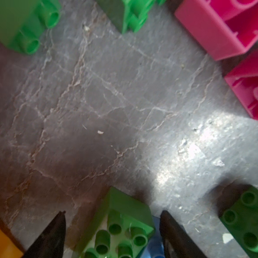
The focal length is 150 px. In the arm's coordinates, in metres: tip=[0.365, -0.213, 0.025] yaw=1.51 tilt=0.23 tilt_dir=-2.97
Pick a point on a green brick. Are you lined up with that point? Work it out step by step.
Green brick: pixel (115, 233)
Going straight down, the gripper lands at: (111, 221)
Gap right in the picture ≈ 0.003 m
Gap up in the picture ≈ 0.002 m
Picture right, in the arm's axes = (cos(yaw), sin(yaw)) = (cos(1.51), sin(1.51)) = (0.061, 0.998)
Picture up, in the arm's axes = (-sin(yaw), cos(yaw)) = (-0.998, 0.061)
Move = gap right * picture right + gap up * picture up = 0.003 * (0.061, 0.998) + 0.002 * (-0.998, 0.061) = (-0.002, 0.003) m
New position = tip + move = (0.365, -0.213) + (-0.002, 0.003) = (0.363, -0.210) m
Distance to move = sqrt((-0.002)^2 + 0.003^2) = 0.004 m
Lined up (within 0.02 m)? 0.004 < 0.02, so yes
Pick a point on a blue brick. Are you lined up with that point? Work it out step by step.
Blue brick: pixel (153, 257)
Going straight down, the gripper lands at: (111, 221)
Gap right in the picture ≈ 0.026 m
Gap up in the picture ≈ -0.019 m
Picture right, in the arm's axes = (cos(yaw), sin(yaw)) = (cos(1.51), sin(1.51)) = (0.061, 0.998)
Picture up, in the arm's axes = (-sin(yaw), cos(yaw)) = (-0.998, 0.061)
Move = gap right * picture right + gap up * picture up = 0.026 * (0.061, 0.998) + (-0.019) * (-0.998, 0.061) = (0.021, 0.025) m
New position = tip + move = (0.365, -0.213) + (0.021, 0.025) = (0.386, -0.188) m
Distance to move = sqrt(0.021^2 + 0.025^2) = 0.033 m
Lined up (within 0.02 m)? 0.033 >= 0.02, so no
